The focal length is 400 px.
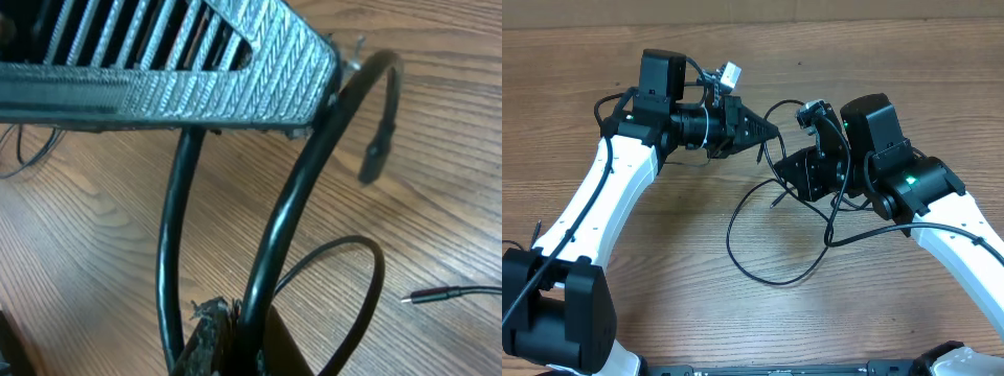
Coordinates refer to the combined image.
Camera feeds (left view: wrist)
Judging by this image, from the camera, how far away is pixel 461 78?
286mm

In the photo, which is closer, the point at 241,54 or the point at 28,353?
the point at 241,54

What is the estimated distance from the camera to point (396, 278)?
27.7 cm

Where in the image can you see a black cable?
(286, 213)

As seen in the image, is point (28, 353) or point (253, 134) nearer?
point (253, 134)

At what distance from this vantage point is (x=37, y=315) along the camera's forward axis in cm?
47.8

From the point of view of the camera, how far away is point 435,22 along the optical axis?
30.6cm

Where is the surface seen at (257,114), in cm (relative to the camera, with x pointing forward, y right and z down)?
(7.4, 0.1, -1.4)

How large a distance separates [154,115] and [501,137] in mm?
264

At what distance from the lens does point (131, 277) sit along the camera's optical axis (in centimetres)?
40.9

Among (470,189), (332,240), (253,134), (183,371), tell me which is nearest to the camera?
(183,371)

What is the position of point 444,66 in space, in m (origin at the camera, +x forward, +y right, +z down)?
(0.294, 0.144, -0.091)

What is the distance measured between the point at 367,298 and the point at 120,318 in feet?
0.821

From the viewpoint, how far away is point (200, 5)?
0.242 ft

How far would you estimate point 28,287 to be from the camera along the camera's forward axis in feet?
1.645

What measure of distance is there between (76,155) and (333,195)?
13.83 inches

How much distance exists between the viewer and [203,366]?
0.064m
